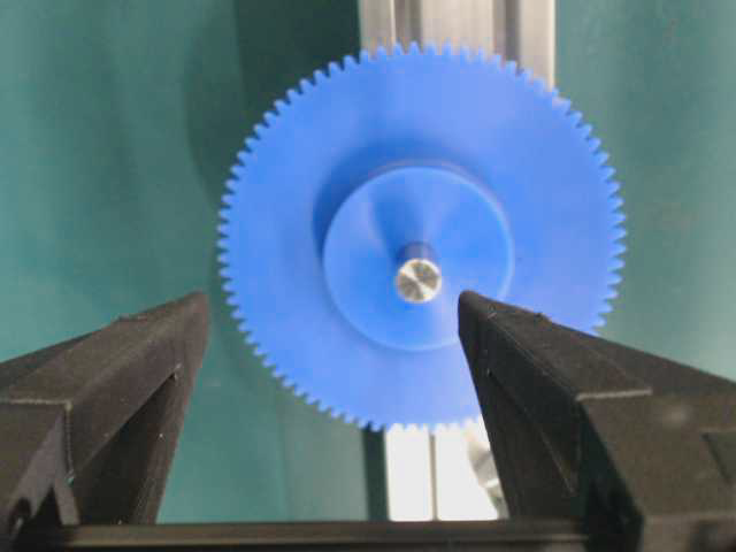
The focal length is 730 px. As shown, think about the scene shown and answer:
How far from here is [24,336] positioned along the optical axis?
0.31 m

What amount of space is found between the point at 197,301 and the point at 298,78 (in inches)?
5.50

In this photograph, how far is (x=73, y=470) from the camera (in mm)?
100

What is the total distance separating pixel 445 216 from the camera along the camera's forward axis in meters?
0.21

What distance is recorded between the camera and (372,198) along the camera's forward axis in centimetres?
21.4

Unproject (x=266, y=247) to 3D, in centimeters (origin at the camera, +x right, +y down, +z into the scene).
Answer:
(-2.8, -0.7, 22.9)

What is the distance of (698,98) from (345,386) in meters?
0.16

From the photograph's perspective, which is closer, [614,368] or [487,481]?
[614,368]

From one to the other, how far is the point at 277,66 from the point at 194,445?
0.17m

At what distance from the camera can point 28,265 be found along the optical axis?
11.82 inches

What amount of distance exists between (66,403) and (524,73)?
162 mm

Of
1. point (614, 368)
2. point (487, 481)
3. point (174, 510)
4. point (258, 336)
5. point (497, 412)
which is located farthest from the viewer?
point (174, 510)

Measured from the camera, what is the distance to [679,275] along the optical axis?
28.1 centimetres

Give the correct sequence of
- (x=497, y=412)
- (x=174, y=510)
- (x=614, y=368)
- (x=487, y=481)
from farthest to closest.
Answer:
(x=174, y=510), (x=487, y=481), (x=497, y=412), (x=614, y=368)

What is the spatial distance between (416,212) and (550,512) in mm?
109

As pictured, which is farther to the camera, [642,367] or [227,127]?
[227,127]

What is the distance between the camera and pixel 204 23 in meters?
0.27

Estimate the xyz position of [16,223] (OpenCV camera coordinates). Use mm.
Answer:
(-137, -19, 296)

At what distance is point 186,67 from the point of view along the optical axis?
0.893ft

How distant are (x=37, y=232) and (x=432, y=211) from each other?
0.17m

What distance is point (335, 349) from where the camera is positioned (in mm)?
236

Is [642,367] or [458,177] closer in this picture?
[642,367]

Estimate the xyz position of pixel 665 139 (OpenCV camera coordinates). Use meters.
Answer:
(0.113, -0.048, 0.266)
